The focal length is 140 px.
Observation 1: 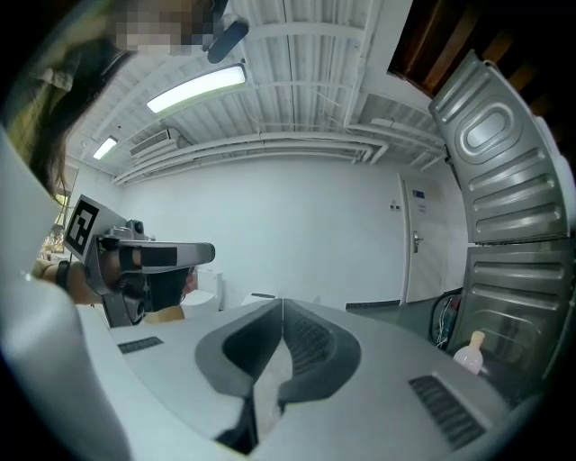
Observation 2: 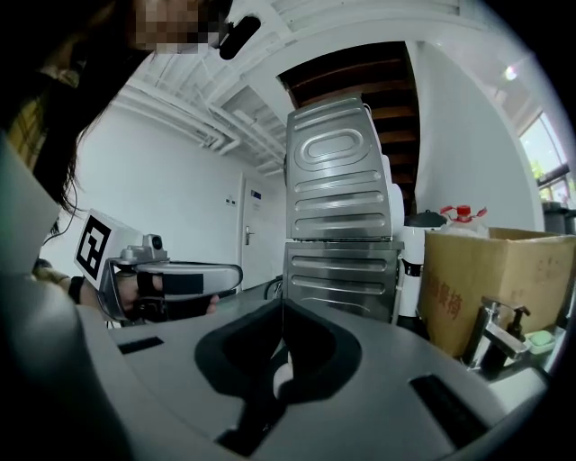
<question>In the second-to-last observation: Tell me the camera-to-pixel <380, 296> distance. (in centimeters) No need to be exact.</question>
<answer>Approx. 158 cm.</answer>
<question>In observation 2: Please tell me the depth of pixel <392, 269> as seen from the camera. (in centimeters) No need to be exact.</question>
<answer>Approx. 42 cm.</answer>
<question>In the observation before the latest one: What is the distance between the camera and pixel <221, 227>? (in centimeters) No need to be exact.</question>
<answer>Approx. 189 cm.</answer>
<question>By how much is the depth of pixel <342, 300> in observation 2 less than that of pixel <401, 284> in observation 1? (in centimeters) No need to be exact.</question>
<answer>105 cm.</answer>
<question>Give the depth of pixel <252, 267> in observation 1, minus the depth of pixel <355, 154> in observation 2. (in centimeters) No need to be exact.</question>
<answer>128 cm.</answer>
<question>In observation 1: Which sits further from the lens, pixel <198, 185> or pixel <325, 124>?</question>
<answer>Pixel <198, 185>.</answer>
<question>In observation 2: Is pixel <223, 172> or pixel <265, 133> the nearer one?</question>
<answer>Pixel <265, 133>.</answer>
